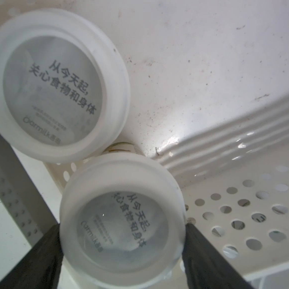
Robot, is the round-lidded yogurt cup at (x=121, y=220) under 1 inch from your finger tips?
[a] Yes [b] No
a
